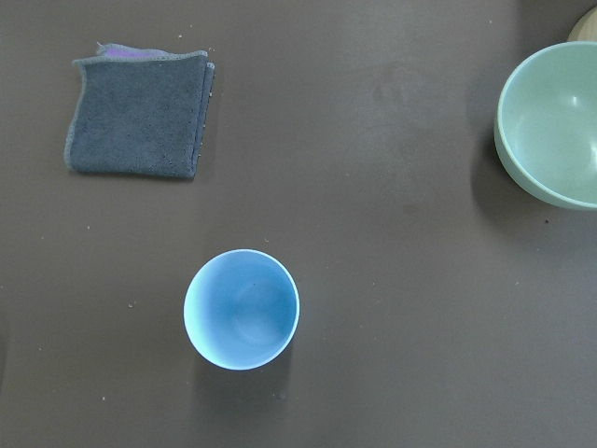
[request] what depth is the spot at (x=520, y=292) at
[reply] About 34.5 cm.
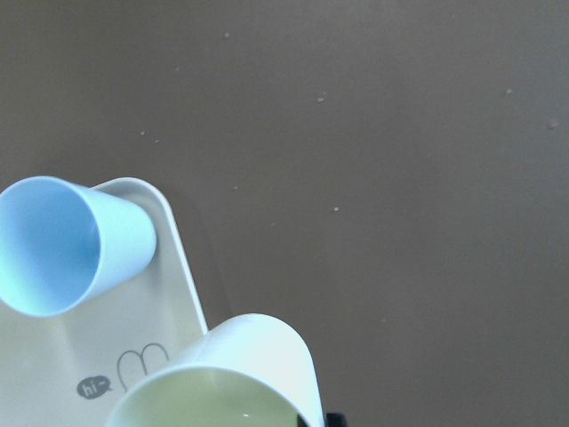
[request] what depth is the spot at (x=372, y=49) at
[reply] About 27.9 cm.
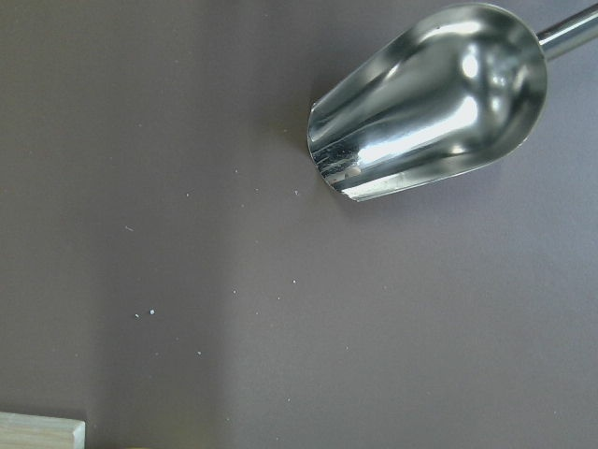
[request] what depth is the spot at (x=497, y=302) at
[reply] About 31.3 cm.
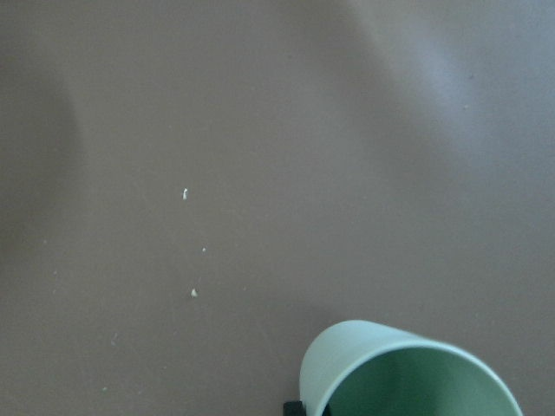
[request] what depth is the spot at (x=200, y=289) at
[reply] About 23.5 cm.
